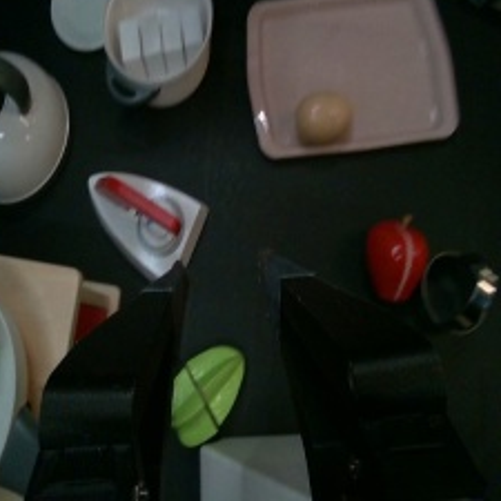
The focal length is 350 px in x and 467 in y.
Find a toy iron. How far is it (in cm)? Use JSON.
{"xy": [150, 217], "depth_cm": 32.4}
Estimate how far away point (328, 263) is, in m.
0.36
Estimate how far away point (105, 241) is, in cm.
36.6
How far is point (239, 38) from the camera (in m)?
0.42
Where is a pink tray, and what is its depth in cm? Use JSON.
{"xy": [355, 61], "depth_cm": 40.6}
